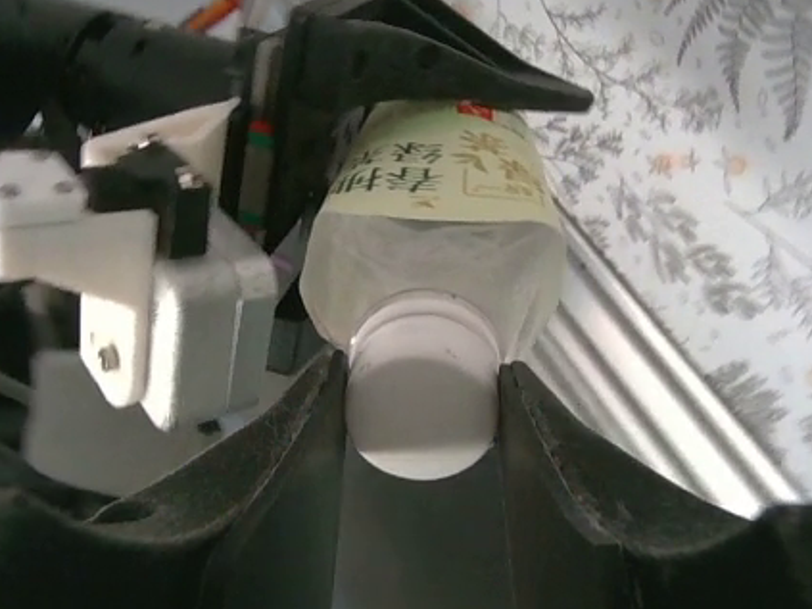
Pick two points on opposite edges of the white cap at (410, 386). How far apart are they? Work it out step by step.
True span ≈ 2.8 cm
Edge pixels: (350, 386), (496, 386)
Apparent span = 496 − 350 = 146 px
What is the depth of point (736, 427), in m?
0.378
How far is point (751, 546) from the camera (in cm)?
3.3
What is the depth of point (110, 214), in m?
0.141
